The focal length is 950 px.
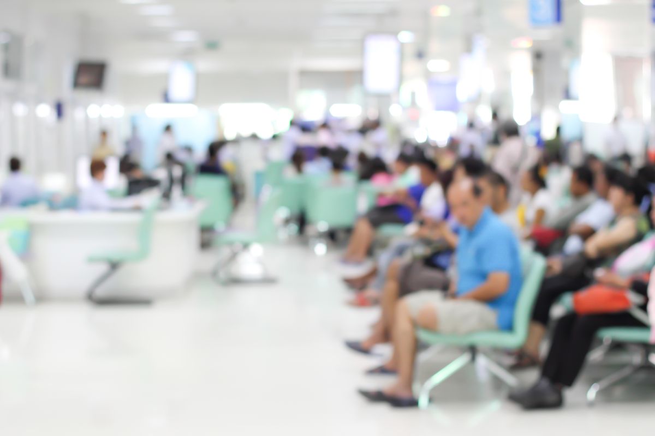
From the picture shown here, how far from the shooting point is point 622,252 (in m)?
6.00

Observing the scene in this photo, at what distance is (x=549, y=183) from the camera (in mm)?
9250

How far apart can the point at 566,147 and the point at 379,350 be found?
3.62 metres

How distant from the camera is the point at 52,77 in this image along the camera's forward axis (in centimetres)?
1866

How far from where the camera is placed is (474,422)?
4750mm

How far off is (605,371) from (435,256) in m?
1.40

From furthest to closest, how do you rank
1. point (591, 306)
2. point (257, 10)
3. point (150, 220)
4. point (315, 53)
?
1. point (315, 53)
2. point (257, 10)
3. point (150, 220)
4. point (591, 306)

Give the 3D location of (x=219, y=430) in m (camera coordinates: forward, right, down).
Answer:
(4.55, -0.52, 1.02)

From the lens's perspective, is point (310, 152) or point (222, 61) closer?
point (310, 152)

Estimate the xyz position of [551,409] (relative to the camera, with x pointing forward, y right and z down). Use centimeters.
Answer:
(497, 117, 100)

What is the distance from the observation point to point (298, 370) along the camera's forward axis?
5812 mm

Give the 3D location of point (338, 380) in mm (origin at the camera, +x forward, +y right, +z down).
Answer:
(5598, 66, 959)

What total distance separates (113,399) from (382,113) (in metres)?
16.4

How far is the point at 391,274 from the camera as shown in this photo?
655 centimetres

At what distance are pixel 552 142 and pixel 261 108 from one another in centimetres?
2171

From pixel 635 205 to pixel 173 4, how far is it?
495 inches

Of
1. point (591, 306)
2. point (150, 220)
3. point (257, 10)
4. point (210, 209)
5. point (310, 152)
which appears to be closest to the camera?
point (591, 306)

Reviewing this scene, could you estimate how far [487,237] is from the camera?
4984 mm

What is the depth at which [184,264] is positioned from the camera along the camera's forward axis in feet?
29.1

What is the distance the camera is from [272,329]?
7105 millimetres

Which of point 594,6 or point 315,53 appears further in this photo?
point 315,53

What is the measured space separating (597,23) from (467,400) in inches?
174

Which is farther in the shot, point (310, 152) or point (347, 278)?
point (310, 152)
